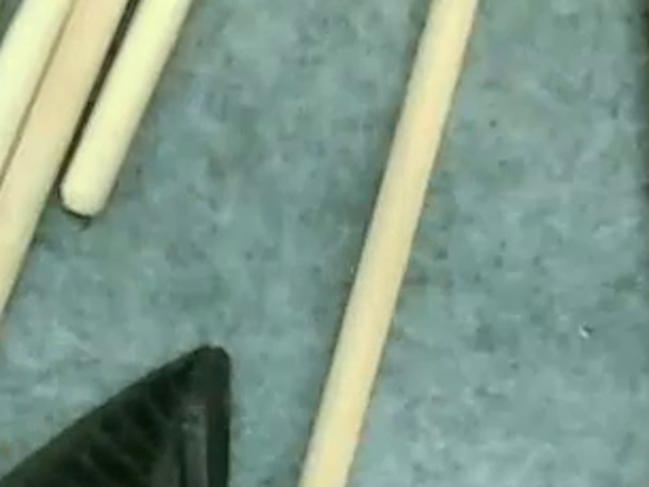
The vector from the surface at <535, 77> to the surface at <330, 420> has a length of 60 millimeters.
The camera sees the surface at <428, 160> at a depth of 142 millimeters.
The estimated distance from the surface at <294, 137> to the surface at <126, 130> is 25 millimeters.
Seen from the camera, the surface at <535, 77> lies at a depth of 147 millimeters.
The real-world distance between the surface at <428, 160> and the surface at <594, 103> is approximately 28 millimeters.
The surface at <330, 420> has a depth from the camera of 141 millimeters.
